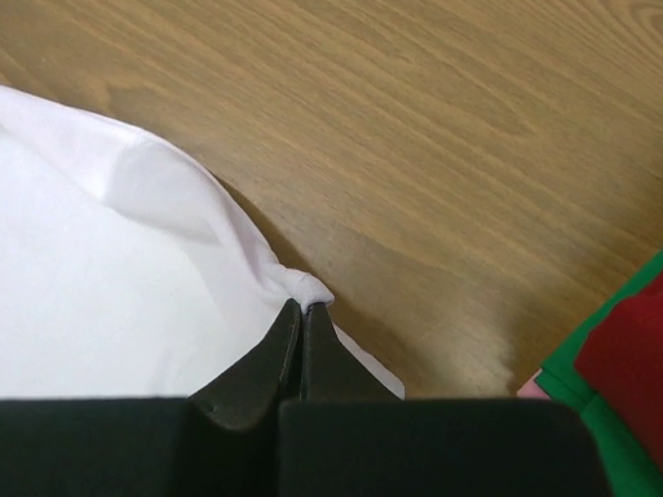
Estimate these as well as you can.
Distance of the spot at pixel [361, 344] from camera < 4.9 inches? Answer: no
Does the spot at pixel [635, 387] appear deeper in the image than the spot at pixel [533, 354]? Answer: no
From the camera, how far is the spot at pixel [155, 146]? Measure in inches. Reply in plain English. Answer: From the viewpoint of this photo, the spot at pixel [155, 146] is 9.7 inches away.
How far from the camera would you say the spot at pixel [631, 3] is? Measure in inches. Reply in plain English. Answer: The spot at pixel [631, 3] appears at a camera distance of 9.1 inches.
